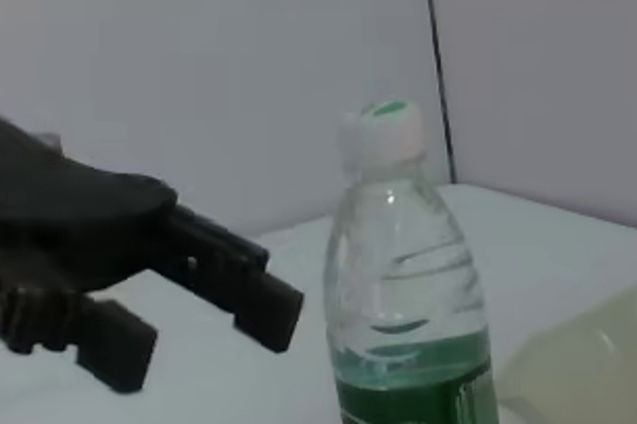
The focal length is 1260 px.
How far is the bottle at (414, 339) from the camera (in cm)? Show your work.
Real size ≈ 5.7 cm
Edge pixels: (330, 350), (487, 330)
Size in pixels = sqrt((487 - 330)^2 + (350 - 330)^2) = 158 px
Depth = focal length * real size / size in pixels = 1260 * 5.7 / 158 = 45.5 cm
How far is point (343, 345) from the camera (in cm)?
46.2
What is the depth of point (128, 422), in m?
0.68
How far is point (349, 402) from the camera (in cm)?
46.8
